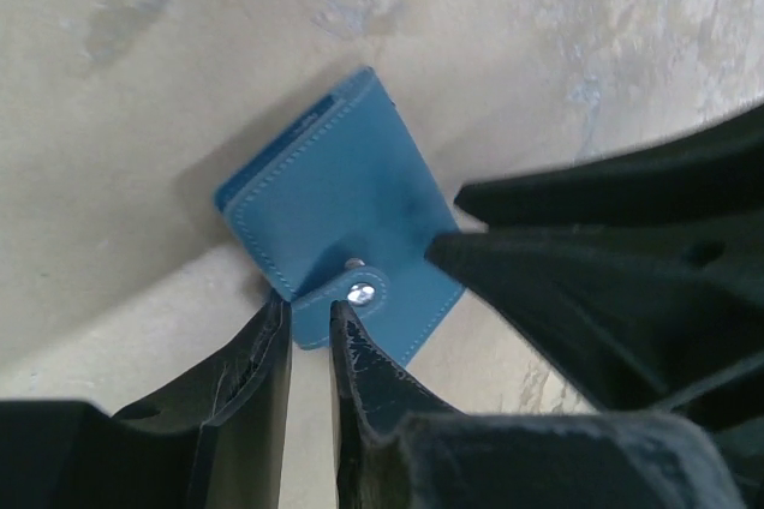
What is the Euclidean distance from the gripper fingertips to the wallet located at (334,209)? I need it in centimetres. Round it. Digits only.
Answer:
4
